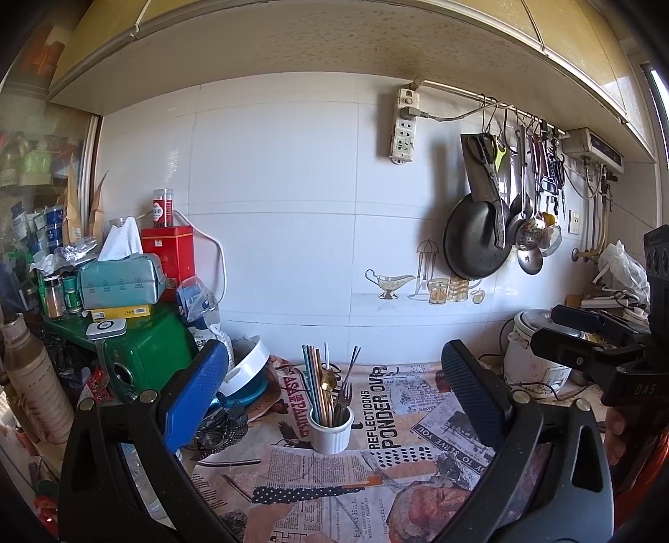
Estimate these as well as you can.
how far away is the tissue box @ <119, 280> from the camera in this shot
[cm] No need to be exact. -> 40 centimeters.
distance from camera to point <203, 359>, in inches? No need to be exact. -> 4 inches or so.
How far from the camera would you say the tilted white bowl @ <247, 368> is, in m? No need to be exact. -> About 0.50 meters.
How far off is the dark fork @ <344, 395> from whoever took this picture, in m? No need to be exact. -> It's about 0.49 meters away.
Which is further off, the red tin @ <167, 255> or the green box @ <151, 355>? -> the red tin
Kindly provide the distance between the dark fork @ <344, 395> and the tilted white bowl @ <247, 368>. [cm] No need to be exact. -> The distance is about 21 centimeters.
